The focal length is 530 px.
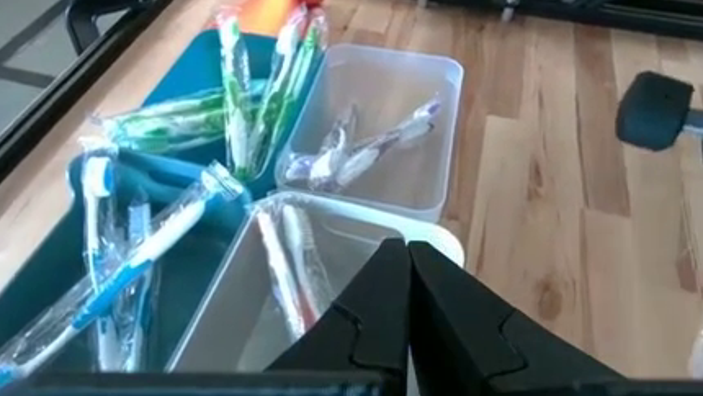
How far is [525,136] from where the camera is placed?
0.511 metres

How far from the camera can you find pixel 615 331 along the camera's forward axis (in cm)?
38.0

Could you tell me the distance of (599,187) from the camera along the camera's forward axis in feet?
1.538

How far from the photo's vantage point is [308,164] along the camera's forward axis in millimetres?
380

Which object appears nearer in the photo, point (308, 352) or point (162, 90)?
point (308, 352)

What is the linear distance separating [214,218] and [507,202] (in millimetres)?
245

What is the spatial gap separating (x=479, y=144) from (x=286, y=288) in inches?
10.32

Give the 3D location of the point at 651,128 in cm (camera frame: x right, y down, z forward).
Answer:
(20.5, -4.8, 35.6)

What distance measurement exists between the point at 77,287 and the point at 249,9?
33.9 cm

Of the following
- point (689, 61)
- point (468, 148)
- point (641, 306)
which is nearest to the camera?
point (641, 306)

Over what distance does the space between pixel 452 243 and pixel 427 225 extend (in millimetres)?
20

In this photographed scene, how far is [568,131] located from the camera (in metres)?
0.515

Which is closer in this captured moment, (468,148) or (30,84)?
(468,148)

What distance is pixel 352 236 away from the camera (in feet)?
1.189

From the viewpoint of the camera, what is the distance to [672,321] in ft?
1.263

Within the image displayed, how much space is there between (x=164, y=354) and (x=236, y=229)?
96mm

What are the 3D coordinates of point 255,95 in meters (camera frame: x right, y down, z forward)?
(-0.087, -0.093, 0.479)

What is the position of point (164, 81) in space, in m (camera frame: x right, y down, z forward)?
(-0.163, -0.102, 0.459)

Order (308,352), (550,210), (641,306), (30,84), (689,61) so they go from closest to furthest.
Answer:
(308,352)
(641,306)
(550,210)
(689,61)
(30,84)

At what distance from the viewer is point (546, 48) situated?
0.605 meters

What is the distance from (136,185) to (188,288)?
86 mm

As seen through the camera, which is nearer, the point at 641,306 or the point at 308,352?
the point at 308,352

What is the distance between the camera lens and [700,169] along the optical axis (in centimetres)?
48.5
